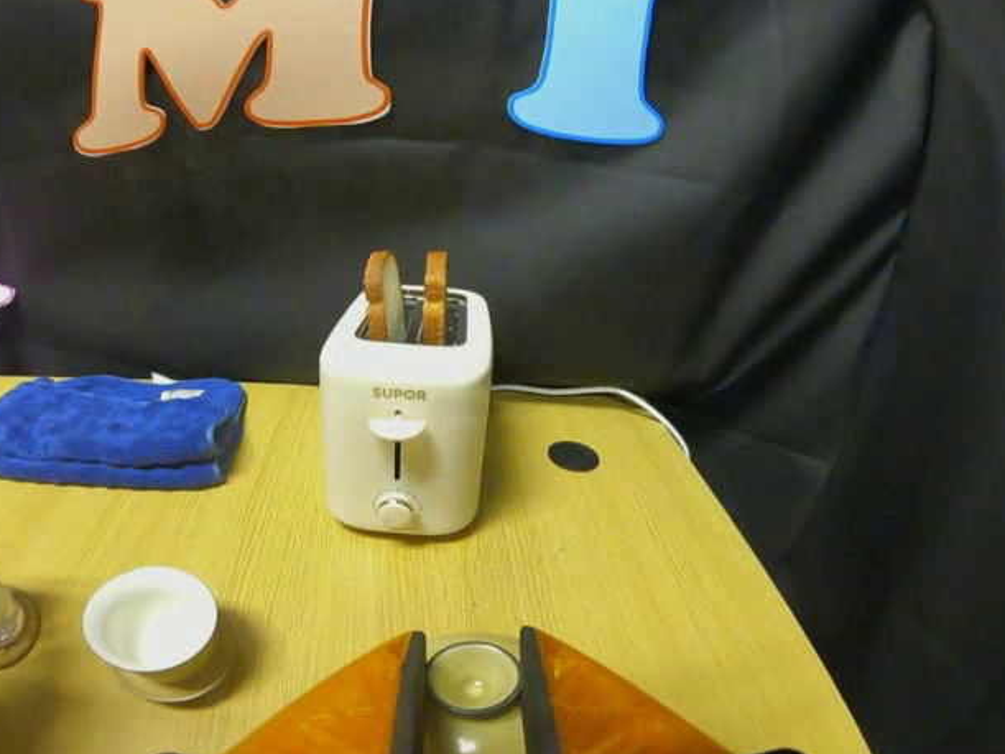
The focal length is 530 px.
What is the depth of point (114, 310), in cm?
57.9
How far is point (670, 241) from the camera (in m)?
0.531
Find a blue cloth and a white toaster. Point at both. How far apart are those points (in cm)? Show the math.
Blue cloth: at (99, 430), depth ≈ 45.9 cm
White toaster: at (405, 389), depth ≈ 35.0 cm
Difference across the image ≈ 35.4 cm
Depth difference = 45.9 − 35.0 = 10.9 cm
Total distance = √(difference across the image² + depth difference²) = √(35.4² + 10.9²) = 37.0 cm
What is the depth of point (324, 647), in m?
0.318
